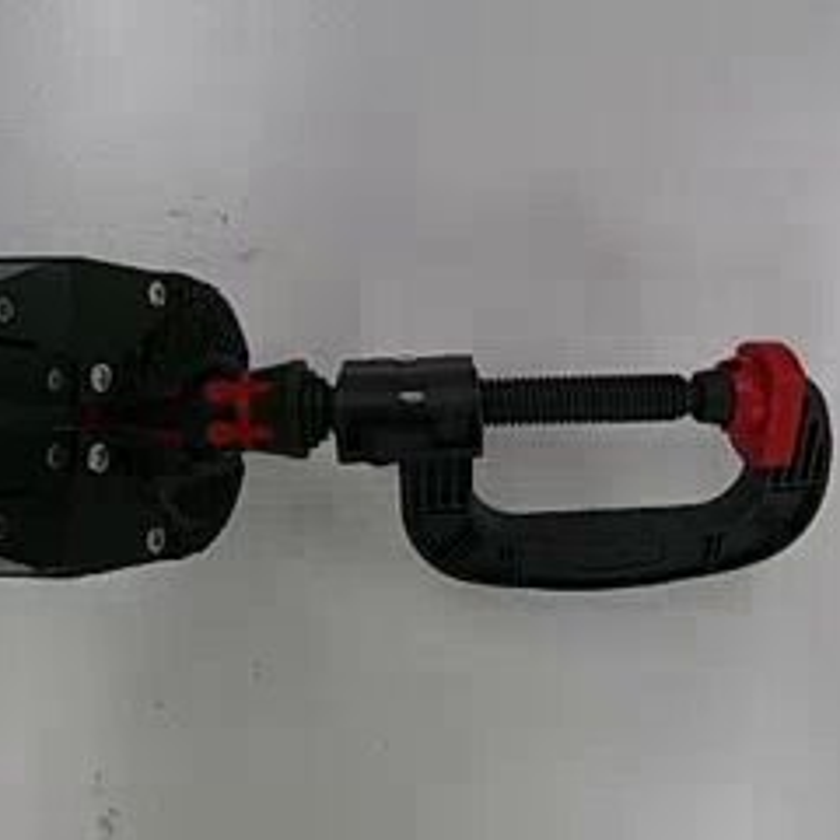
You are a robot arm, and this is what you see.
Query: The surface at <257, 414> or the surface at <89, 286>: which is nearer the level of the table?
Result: The surface at <257, 414>.
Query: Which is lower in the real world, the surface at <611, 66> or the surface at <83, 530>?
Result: The surface at <611, 66>.
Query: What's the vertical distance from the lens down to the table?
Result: 23.3 cm.
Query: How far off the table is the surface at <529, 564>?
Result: 5.0 cm.
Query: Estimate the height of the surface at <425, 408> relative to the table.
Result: 6.5 cm.
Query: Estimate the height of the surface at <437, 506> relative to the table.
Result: 5.1 cm.
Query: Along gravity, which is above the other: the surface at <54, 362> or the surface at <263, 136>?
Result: The surface at <54, 362>.
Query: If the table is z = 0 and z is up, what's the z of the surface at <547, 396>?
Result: 6.2 cm.
